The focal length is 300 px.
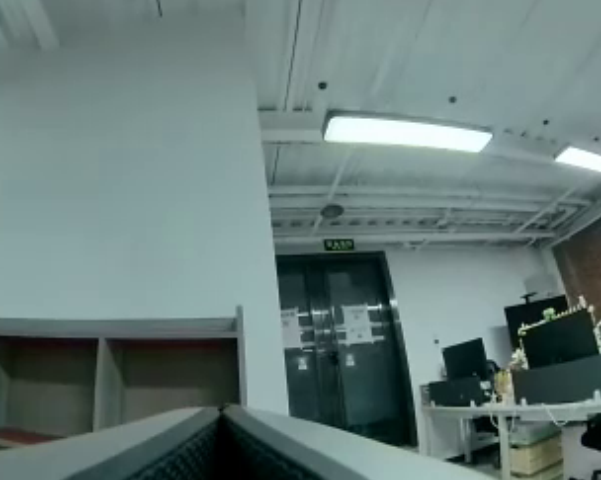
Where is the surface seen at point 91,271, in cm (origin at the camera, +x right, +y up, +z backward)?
(-50.7, -7.2, -61.2)

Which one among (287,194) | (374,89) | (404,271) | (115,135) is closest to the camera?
(115,135)

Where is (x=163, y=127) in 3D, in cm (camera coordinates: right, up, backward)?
(-42.8, 37.6, -87.1)

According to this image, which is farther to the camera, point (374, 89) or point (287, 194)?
point (287, 194)

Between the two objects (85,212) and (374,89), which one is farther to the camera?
(374,89)

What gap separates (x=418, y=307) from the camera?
3590 mm

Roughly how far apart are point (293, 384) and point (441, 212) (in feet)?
8.688

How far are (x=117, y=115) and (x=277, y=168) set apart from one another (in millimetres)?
1723

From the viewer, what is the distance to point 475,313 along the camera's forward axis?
3.668 meters

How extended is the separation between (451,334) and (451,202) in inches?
61.66

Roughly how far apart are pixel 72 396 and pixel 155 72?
1.157m

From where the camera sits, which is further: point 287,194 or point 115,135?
point 287,194

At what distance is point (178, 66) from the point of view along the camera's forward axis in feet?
3.429

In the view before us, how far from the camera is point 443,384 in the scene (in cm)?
268.8

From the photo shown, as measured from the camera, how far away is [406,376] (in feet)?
10.473

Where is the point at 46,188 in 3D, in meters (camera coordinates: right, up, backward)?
(-0.751, 0.176, -0.692)

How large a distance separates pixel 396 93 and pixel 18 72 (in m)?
2.274

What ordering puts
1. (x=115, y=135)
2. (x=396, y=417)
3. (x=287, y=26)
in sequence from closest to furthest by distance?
(x=115, y=135), (x=287, y=26), (x=396, y=417)

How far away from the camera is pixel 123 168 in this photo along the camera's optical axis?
0.769m

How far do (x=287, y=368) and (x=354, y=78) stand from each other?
2.785 metres

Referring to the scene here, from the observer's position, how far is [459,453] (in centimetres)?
281.0

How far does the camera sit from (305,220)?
10.950 ft

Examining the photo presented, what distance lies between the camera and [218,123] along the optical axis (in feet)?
3.005
